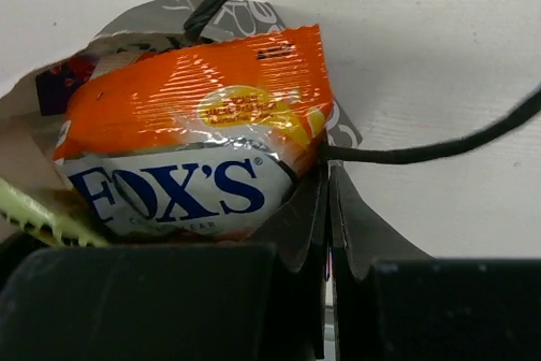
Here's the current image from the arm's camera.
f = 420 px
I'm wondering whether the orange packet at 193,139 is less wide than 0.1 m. yep
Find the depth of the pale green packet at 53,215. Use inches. It's 4.6 in away.
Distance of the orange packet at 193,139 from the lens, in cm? 11.5 cm.
